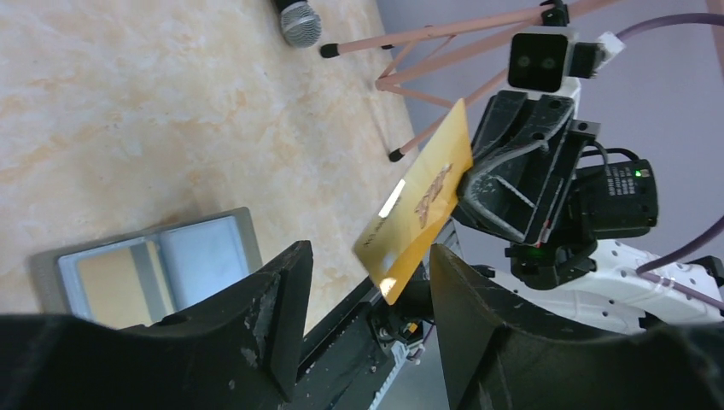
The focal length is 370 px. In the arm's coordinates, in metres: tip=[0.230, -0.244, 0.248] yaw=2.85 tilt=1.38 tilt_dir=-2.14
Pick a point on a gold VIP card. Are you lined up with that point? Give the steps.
Gold VIP card: pixel (400, 232)
Where the gripper would land, going straight down: (368, 253)
Error right in the image: about 0.009 m
Error up in the image: about 0.010 m
Image right, in the arm's axes = (cos(yaw), sin(yaw)) = (cos(2.85), sin(2.85)) = (-0.958, 0.287)
Image up, in the arm's axes = (-sin(yaw), cos(yaw)) = (-0.287, -0.958)
Move = error right * image right + error up * image up = 0.009 * (-0.958, 0.287) + 0.010 * (-0.287, -0.958) = (-0.011, -0.007) m
Goal = tip + move = (0.230, -0.244) + (-0.011, -0.007) = (0.219, -0.251) m
Length of the move = sqrt((-0.011)^2 + (-0.007)^2) = 0.013 m
Lined up (within 0.02 m)? 0.013 < 0.02, so yes
